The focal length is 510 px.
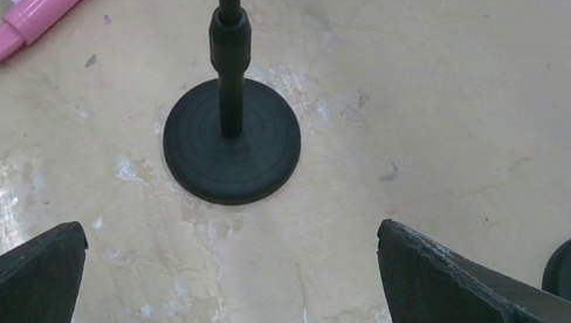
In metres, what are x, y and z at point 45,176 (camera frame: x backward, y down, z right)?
(-0.384, 0.012, -0.191)

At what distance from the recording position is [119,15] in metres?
0.457

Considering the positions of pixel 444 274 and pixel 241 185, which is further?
pixel 241 185

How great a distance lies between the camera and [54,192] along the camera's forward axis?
1.243 feet

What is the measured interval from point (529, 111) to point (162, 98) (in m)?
0.312

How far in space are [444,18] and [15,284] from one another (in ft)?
1.531

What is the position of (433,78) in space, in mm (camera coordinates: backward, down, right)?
(-458, -71, 127)

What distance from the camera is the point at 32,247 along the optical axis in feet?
0.369

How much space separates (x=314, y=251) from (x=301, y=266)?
0.015 metres

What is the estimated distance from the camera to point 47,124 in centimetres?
40.4

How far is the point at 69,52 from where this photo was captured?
43.5 centimetres

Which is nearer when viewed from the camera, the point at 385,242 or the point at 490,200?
the point at 385,242

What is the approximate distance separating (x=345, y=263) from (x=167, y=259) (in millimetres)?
131

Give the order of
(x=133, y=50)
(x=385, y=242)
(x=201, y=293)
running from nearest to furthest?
1. (x=385, y=242)
2. (x=201, y=293)
3. (x=133, y=50)

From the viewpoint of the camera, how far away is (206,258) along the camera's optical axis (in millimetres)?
370

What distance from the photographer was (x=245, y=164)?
391 mm

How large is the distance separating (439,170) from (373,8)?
0.168m

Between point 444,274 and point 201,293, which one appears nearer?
point 444,274

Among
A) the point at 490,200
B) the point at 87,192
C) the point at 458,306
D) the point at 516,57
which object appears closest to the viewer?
the point at 458,306

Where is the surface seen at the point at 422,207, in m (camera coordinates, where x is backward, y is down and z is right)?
(-0.404, 0.036, 0.105)

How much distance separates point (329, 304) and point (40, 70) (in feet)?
1.018

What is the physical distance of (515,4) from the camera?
504 mm

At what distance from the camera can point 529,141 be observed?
1.444 feet
